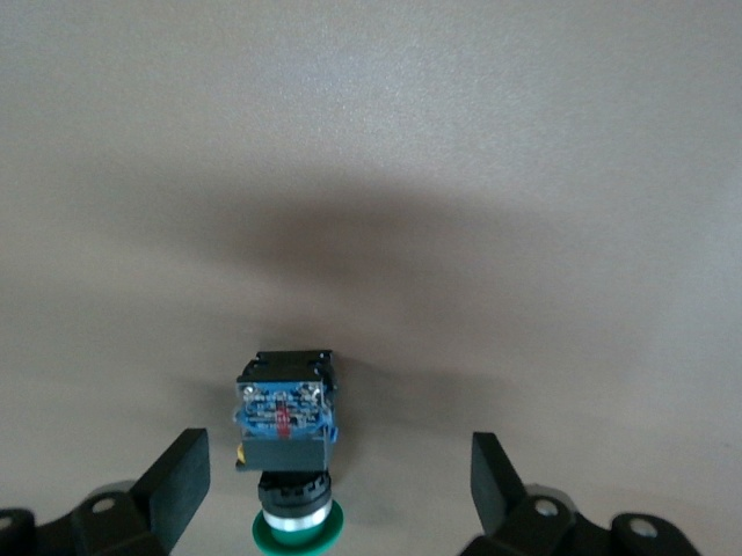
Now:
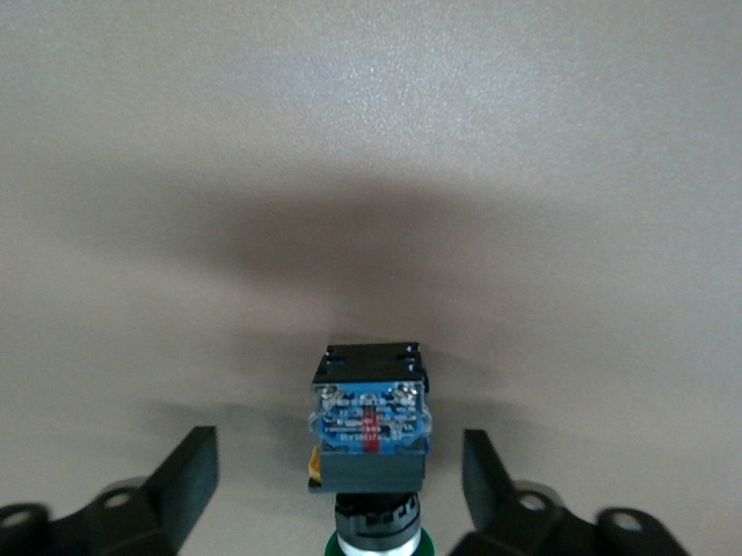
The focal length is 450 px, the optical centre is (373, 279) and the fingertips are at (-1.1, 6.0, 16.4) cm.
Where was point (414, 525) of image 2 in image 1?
[323, 497]
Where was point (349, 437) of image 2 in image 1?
[265, 425]
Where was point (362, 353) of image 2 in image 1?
[281, 359]
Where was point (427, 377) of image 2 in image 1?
[330, 377]
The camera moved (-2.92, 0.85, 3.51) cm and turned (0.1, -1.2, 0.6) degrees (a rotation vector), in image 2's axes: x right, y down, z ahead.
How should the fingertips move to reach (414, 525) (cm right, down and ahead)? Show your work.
Match in image 1: (323, 497)
Lens distortion: small
Without the rotation = (323, 497) rotated by (-0.1, 1.2, -0.6) degrees = (335, 498)
Parallax in x = 335 - 414 = -79 px
Pixels from centre = 335 - 373 = -38 px
Depth = (focal length × move right - pixels from centre × move ahead) / parallax = (450 × (-2.92) - (-38) × 3.51) / (-79) = (-1314 - (-133.38)) / (-79) = -1180.62 / (-79) = 14.9 cm
Right of the camera = (x - centre x) × depth / focal length = (414 - 373) × 14.9 / 450 = 1.4 cm
Down from the camera = (y - centre y) × depth / focal length = (525 - 279) × 14.9 / 450 = 8.1 cm
Offset = (right, down, depth) - fingertips = (1.4, 8.1, 14.9) - (-1.1, 6.0, 16.4) = (2.5, 2.1, -1.5) cm
Between the fingers? no
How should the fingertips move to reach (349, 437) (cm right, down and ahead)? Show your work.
Match in image 1: (265, 425)
Lens distortion: small
Without the rotation = (265, 425) rotated by (-0.1, 1.2, -0.6) degrees = (276, 426)
Parallax in x = 276 - 349 = -73 px
Pixels from centre = 276 - 373 = -97 px
Depth = (focal length × move right - pixels from centre × move ahead) / parallax = (450 × (-2.92) - (-97) × 3.51) / (-73) = (-1314 - (-340.47)) / (-73) = -973.53 / (-73) = 13.3 cm
Right of the camera = (x - centre x) × depth / focal length = (349 - 373) × 13.3 / 450 = -0.7 cm
Down from the camera = (y - centre y) × depth / focal length = (437 - 279) × 13.3 / 450 = 4.7 cm
Offset = (right, down, depth) - fingertips = (-0.7, 4.7, 13.3) - (-1.1, 6.0, 16.4) = (0.4, -1.3, -3.1) cm
Between the fingers? maybe
